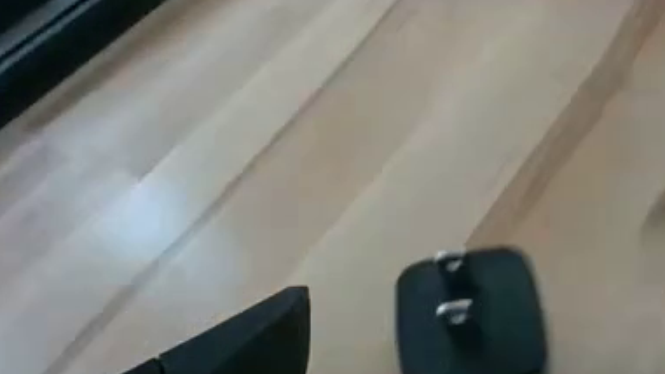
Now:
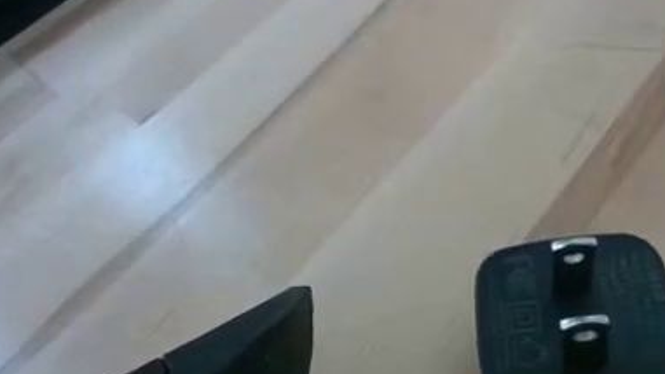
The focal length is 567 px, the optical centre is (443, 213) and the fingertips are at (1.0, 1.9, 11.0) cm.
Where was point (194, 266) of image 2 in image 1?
[187, 295]
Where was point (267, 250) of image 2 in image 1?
[249, 277]
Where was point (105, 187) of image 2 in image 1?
[111, 235]
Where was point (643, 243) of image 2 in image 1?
[513, 253]
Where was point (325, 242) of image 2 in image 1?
[298, 267]
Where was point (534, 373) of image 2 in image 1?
[436, 351]
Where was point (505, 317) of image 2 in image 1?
[416, 312]
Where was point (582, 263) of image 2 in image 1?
[461, 268]
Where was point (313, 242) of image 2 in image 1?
[287, 267]
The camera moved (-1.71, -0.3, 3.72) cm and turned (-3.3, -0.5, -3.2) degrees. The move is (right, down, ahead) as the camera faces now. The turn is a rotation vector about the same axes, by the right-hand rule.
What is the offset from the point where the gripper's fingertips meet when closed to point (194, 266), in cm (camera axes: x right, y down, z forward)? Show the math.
Match in image 1: (187, 295)
Lens distortion: small
Without the rotation = (187, 295) rotated by (3.3, 0.5, 3.2) degrees = (191, 248)
Parallax in y = 248 − 266 = -18 px
Pixels from centre = 248 − 213 = 35 px
Depth = (focal length × move down − pixels from centre × move ahead) ÷ parallax = (567 × (-0.3) − 35 × 3.72) ÷ (-18) = (-170.1 − 130.2) ÷ (-18) = -300.3 ÷ (-18) = 16.7 cm
Right of the camera = (x − centre x) × depth ÷ focal length = (194 − 443) × 16.7 ÷ 567 = -7.3 cm
Down from the camera = (y − centre y) × depth ÷ focal length = (266 − 213) × 16.7 ÷ 567 = 1.6 cm
From the fingertips = (right, down, depth) − fingertips = (-7.3, 1.6, 16.7) − (1.0, 1.9, 11.0) = (-8.3, -0.3, 5.7) cm
Is that point where the fingertips would close? no
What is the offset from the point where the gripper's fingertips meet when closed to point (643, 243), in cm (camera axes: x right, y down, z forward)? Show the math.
Match in image 1: (513, 253)
Lens distortion: small
Without the rotation = (513, 253) rotated by (3.3, 0.5, 3.2) degrees = (516, 224)
Parallax in x = 516 − 643 = -127 px
Pixels from centre = 516 − 443 = 73 px
Depth = (focal length × move right − pixels from centre × move ahead) ÷ parallax = (567 × (-1.71) − 73 × 3.72) ÷ (-127) = (-969.57 − 271.56) ÷ (-127) = -1241.13 ÷ (-127) = 9.8 cm
Right of the camera = (x − centre x) × depth ÷ focal length = (643 − 443) × 9.8 ÷ 567 = 3.5 cm
Down from the camera = (y − centre y) × depth ÷ focal length = (243 − 213) × 9.8 ÷ 567 = 0.5 cm
From the fingertips = (right, down, depth) − fingertips = (3.5, 0.5, 9.8) − (1.0, 1.9, 11.0) = (2.5, -1.4, -1.2) cm
Is that point where the fingertips would close? maybe
